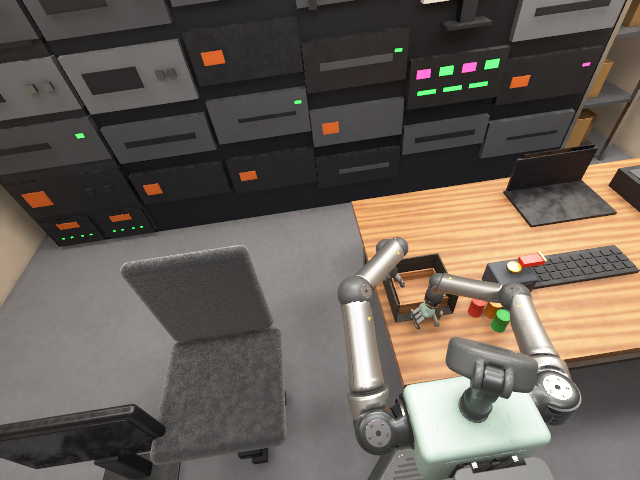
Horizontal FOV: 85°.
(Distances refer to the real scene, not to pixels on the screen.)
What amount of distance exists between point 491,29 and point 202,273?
2.562 m

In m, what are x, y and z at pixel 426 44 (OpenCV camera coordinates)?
(0.761, -1.397, 2.479)

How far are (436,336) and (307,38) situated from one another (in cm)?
206.8

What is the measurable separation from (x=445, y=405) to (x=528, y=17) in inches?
106.77

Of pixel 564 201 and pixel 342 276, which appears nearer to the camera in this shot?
pixel 564 201

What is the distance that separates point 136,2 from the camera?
2.072 metres

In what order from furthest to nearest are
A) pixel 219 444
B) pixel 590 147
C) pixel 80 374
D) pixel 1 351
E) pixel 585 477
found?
pixel 1 351 > pixel 80 374 > pixel 590 147 > pixel 585 477 > pixel 219 444

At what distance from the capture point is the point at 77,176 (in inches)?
111.53

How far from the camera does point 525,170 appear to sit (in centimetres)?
208.0

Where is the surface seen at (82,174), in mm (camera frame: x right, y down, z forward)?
(-1935, -534, 2825)

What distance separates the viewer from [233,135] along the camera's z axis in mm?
2739

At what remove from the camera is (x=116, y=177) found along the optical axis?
288.1 centimetres

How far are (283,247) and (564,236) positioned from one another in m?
2.053

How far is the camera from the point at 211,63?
7.704 ft

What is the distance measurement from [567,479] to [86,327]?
3.267 m

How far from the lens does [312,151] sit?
2.923 meters

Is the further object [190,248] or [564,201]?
[190,248]

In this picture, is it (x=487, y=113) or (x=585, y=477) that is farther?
(x=487, y=113)

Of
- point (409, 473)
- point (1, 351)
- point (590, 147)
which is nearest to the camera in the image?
point (409, 473)

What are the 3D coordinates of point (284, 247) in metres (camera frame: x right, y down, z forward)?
(-0.317, 0.067, 3.097)

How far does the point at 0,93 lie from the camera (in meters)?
2.334

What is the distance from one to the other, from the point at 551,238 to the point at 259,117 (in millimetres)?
2107

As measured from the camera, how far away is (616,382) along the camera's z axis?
6.751ft
